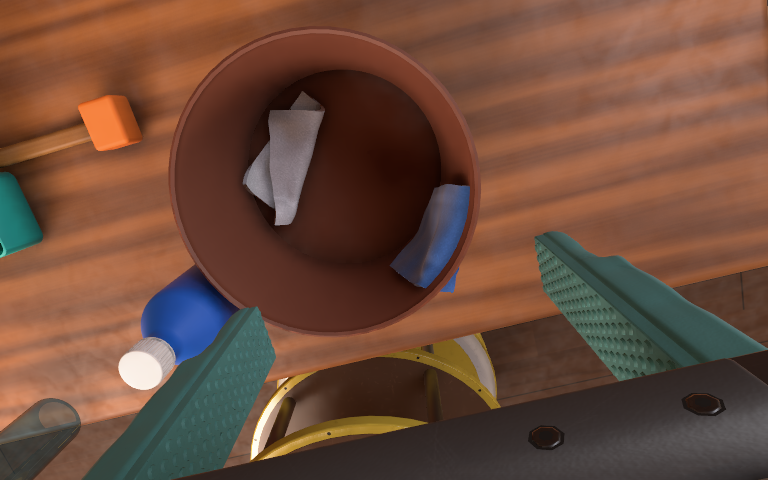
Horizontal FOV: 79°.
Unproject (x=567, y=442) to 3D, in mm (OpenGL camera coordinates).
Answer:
(24, -27, -61)

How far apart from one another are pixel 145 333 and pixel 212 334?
53 mm

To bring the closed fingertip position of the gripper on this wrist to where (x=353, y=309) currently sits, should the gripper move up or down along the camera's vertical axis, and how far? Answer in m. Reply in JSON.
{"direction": "down", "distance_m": 0.044}

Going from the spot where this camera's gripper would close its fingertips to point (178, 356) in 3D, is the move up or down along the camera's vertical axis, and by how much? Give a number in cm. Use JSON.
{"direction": "down", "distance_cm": 7.3}

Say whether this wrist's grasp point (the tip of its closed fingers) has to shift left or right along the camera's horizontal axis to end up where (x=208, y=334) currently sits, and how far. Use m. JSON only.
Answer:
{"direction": "left", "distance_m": 0.159}

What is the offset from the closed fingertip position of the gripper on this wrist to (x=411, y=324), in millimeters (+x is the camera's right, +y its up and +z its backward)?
(28, -83, -399)

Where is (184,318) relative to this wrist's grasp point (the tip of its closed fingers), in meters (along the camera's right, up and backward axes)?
(-0.174, -0.043, -0.207)

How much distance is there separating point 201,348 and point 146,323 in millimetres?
50

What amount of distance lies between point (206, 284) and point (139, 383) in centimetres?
10.4

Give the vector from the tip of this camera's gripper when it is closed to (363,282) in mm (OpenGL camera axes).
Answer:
(-28, -23, -320)

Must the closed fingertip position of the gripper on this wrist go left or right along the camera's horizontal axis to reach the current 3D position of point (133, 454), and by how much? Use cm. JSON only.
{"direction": "left", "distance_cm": 6.3}

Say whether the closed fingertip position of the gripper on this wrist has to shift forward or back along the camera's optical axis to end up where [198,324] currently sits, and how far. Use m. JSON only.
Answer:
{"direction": "forward", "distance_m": 0.212}

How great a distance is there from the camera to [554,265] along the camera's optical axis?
0.514ft

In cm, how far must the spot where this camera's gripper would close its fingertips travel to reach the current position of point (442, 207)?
25.0

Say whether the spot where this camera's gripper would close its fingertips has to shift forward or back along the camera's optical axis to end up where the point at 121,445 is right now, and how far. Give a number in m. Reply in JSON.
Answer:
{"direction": "back", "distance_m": 0.073}

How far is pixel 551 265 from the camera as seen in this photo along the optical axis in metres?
0.16

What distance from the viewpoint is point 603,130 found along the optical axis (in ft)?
1.68

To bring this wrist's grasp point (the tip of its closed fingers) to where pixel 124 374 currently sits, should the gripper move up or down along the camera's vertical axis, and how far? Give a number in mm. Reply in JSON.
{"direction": "down", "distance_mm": 78}

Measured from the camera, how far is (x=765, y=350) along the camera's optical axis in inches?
3.19

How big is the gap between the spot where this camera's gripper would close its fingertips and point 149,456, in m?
0.10
